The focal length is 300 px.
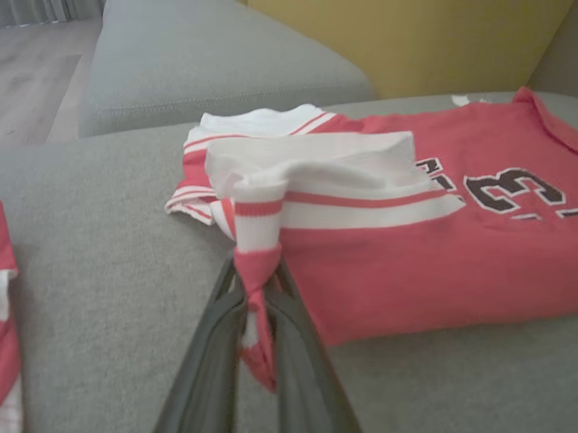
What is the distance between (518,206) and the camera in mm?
221

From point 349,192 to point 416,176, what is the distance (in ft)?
0.14

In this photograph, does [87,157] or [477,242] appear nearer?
[477,242]

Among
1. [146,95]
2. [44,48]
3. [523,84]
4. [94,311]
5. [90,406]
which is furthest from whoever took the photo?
[44,48]

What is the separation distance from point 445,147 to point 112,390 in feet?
0.98

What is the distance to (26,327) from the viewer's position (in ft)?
0.42

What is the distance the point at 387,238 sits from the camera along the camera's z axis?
123 mm

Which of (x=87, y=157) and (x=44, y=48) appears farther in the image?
(x=44, y=48)

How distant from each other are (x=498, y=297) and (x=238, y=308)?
0.12 metres

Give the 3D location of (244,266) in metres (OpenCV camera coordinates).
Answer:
(-0.012, 0.014, 0.080)

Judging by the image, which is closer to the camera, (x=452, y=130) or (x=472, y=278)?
(x=472, y=278)

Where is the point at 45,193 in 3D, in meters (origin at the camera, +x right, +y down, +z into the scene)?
(-0.189, -0.018, 0.206)

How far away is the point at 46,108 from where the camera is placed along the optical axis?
1.15 metres

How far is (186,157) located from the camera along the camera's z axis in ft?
0.78

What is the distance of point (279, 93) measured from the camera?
0.52 m

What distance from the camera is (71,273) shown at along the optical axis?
6.05 inches

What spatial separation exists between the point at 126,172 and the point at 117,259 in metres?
0.10

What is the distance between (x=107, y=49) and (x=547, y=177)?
2.537 feet

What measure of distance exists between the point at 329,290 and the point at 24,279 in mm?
169

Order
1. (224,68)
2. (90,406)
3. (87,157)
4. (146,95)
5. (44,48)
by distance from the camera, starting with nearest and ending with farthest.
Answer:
(90,406), (87,157), (146,95), (224,68), (44,48)

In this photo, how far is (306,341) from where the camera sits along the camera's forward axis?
68mm

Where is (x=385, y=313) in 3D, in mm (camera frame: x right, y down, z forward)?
(39, 40, 125)

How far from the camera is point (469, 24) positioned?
0.52 metres
